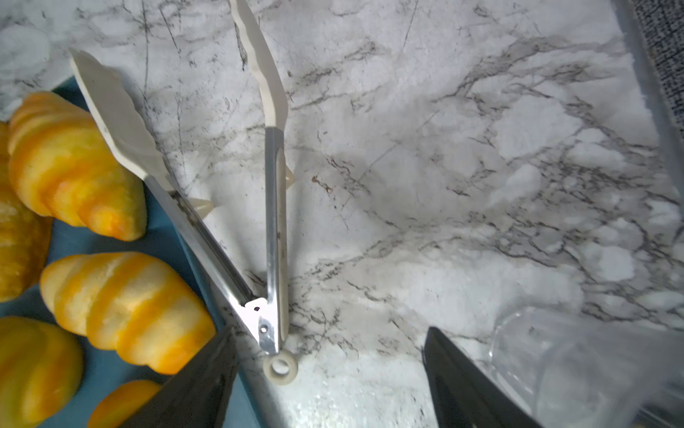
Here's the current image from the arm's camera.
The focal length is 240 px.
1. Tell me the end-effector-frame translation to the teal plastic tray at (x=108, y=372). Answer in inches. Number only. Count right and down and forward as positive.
(-6.6, 3.9, 1.9)
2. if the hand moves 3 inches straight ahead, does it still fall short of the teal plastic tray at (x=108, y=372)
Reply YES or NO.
NO
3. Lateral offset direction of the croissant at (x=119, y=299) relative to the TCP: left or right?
left
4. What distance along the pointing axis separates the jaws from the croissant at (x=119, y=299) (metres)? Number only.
0.048
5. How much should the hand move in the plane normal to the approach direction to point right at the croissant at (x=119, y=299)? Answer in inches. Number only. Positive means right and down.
(-5.1, 1.1)
